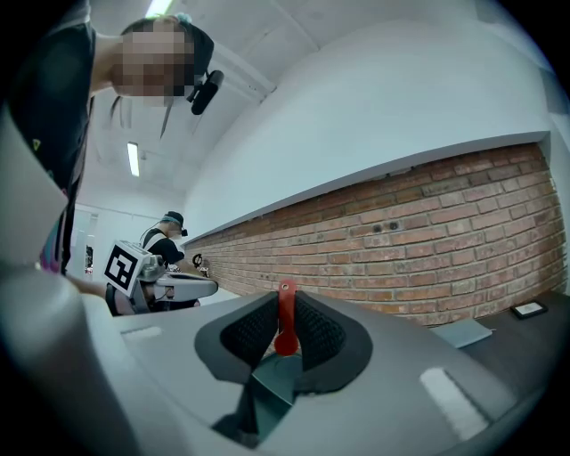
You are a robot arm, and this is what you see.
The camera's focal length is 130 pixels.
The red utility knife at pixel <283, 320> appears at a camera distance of 4in.
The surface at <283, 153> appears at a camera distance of 30in.
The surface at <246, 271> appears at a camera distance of 43in.
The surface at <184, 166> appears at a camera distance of 100in.
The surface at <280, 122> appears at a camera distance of 34in.
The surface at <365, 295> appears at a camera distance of 20in.
